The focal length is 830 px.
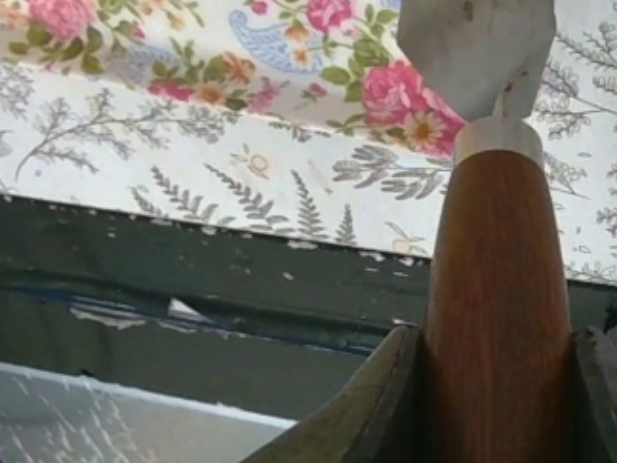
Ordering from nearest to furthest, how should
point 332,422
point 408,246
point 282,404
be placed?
point 332,422 < point 408,246 < point 282,404

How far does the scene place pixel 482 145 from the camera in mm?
154

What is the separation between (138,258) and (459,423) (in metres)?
0.350

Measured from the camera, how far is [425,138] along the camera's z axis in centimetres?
32.8

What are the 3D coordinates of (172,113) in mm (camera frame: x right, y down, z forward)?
(-57, -52, 386)

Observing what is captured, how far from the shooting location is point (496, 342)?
11.8 centimetres

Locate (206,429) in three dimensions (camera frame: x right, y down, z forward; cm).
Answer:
(-5.6, 11.4, 49.9)

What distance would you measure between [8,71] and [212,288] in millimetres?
135

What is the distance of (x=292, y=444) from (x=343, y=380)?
1.126 ft

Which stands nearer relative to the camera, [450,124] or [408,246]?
[450,124]

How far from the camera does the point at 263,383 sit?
1.500 feet

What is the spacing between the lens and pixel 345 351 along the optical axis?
419 millimetres

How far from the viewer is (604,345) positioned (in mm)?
119

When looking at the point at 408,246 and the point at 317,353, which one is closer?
the point at 408,246

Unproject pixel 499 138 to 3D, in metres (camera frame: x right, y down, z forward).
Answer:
(0.037, -0.018, 0.154)

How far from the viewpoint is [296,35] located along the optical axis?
0.332m

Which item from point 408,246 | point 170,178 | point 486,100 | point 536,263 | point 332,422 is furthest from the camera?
point 170,178

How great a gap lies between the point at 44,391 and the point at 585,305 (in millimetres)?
343

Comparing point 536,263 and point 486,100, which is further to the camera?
point 486,100

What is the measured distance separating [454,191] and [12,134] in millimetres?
331

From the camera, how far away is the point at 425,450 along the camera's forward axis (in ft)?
0.371

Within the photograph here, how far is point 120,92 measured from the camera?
0.391m

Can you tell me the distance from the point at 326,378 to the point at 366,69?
17.7cm
